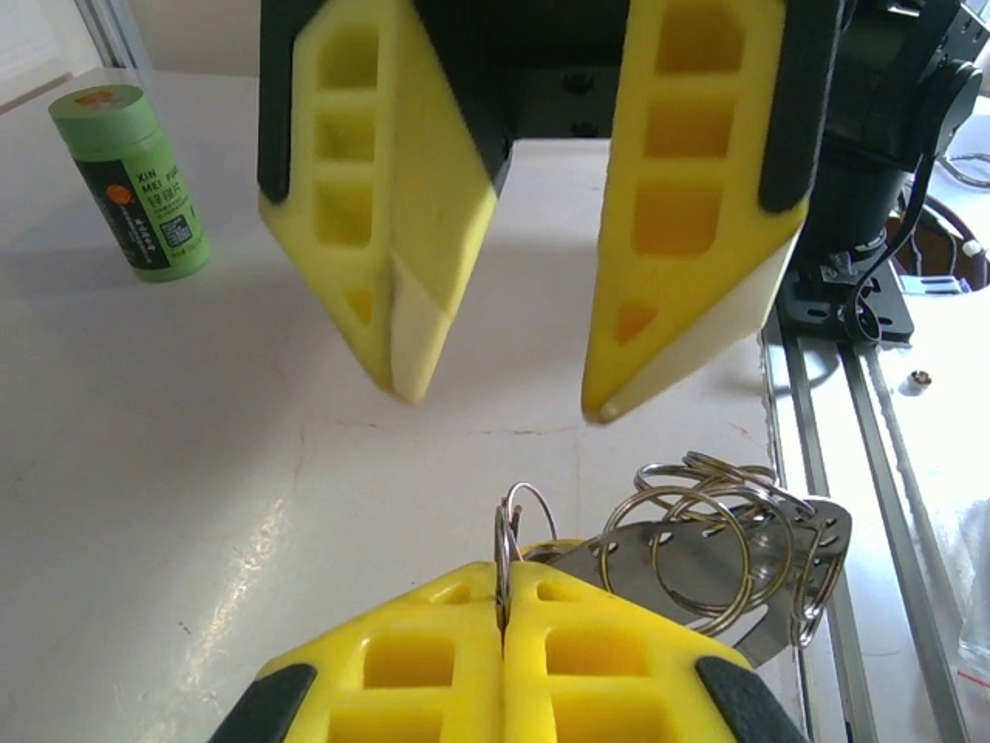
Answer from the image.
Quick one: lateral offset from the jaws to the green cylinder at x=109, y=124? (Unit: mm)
Left: 212mm.
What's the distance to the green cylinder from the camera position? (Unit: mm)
324mm.
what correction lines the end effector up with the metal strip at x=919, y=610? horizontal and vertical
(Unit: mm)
Right: 161mm / down: 111mm.
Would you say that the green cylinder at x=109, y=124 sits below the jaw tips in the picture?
No.
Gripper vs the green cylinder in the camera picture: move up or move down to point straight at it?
Up.
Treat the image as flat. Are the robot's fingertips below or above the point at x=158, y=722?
Above.
